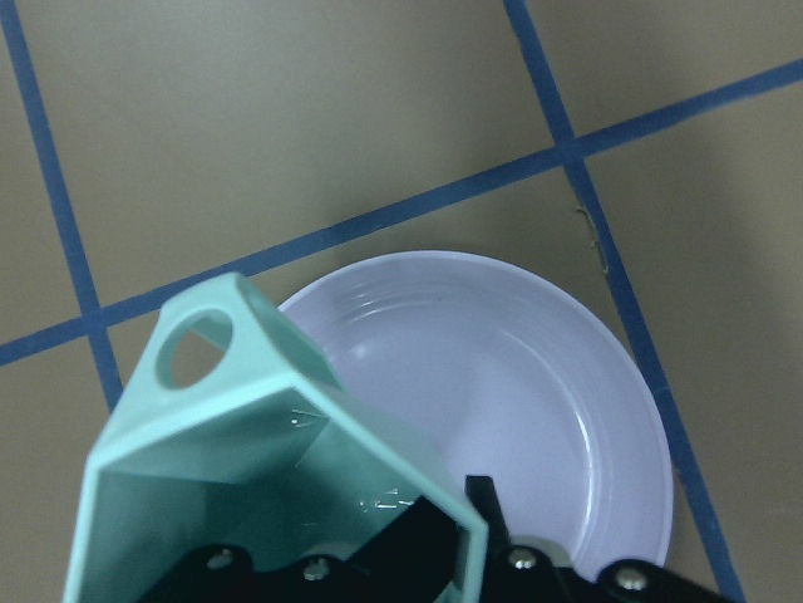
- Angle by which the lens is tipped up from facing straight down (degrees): 5 degrees
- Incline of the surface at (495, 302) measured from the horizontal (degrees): 32 degrees
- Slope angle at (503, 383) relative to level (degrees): 4 degrees
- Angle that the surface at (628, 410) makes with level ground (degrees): 34 degrees
